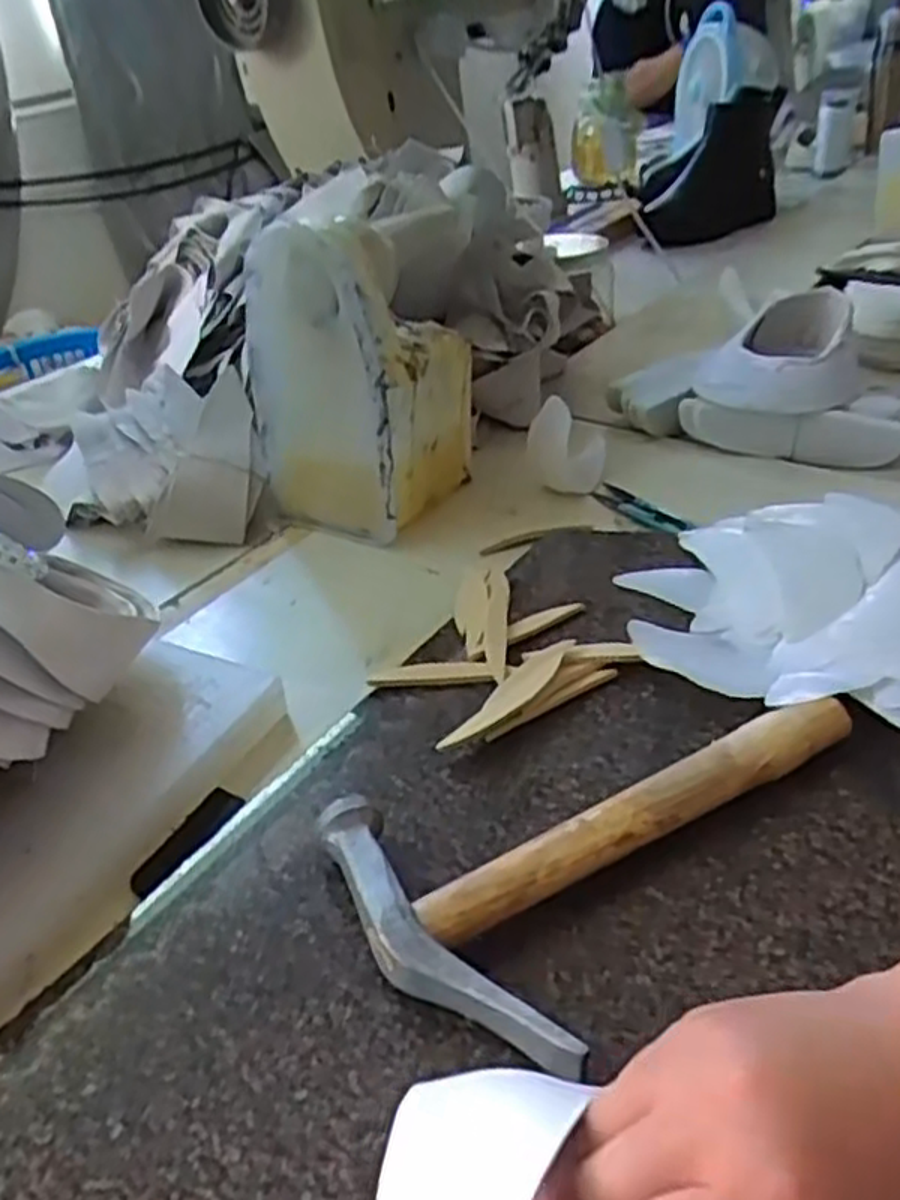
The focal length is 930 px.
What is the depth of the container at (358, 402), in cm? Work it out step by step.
Endpoints: (356, 222), (356, 535)
True size ≈ 22.3 cm
Apparent size = 535 − 222 = 313 px
Distance = focal length × true size ÷ apparent size = 930 × 22.3 ÷ 313 = 66.3 cm
